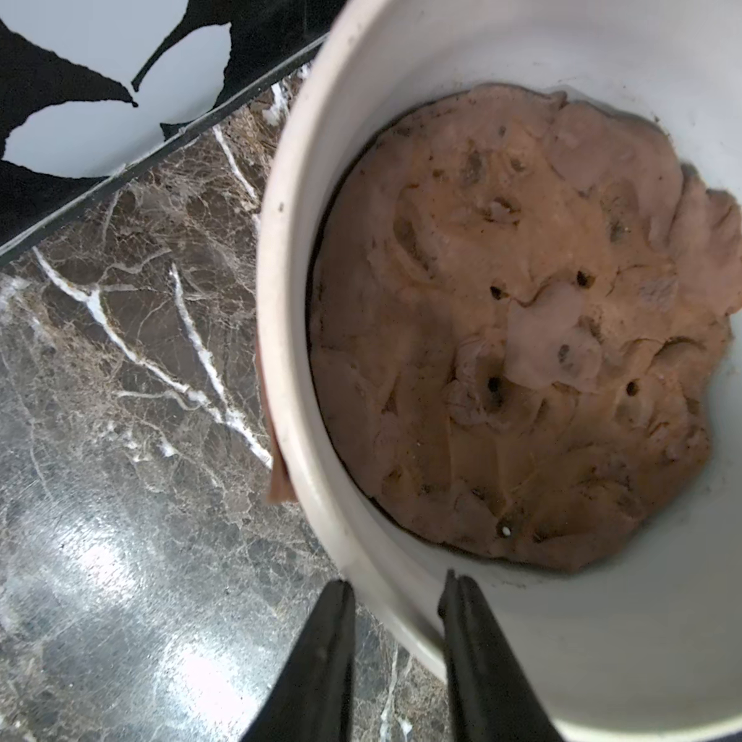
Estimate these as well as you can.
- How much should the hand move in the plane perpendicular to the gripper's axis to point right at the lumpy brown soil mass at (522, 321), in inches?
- 1.8 in right and 1.2 in up
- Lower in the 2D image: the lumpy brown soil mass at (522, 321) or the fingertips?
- the fingertips
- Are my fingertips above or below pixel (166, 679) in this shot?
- above
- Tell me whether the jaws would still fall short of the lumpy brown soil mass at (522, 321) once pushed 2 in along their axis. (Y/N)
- Y
